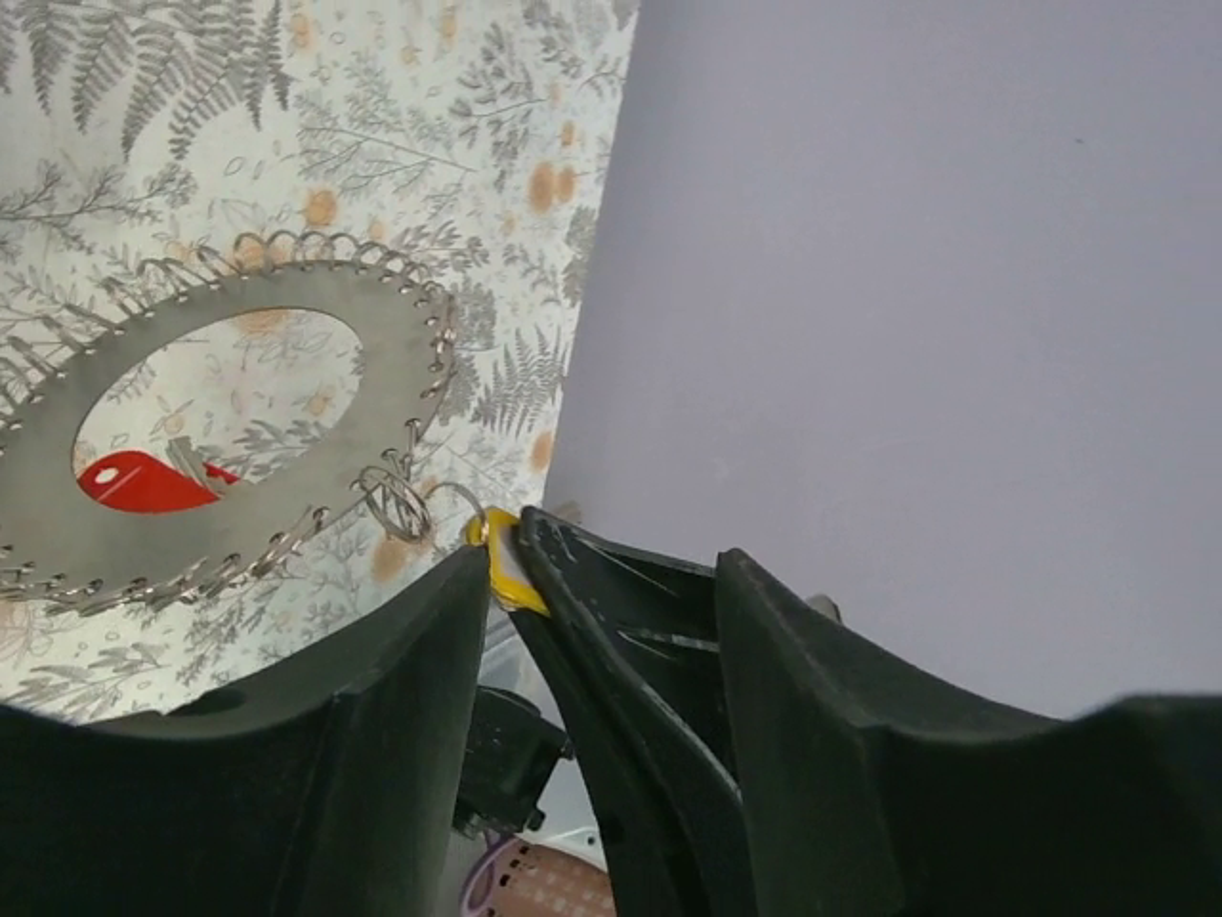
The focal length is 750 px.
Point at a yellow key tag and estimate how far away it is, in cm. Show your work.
Position in the image: (516, 593)
Edge pixels: (486, 512), (518, 608)
Size in the image = √((518 − 486)² + (608 − 512)²) = 101 px
True size ≈ 2.4 cm
Distance = focal length × true size ÷ size in the image = 750 × 2.4 ÷ 101 = 17.8 cm
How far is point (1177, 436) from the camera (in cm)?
61.0
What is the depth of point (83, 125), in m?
0.273
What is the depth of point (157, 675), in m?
0.367
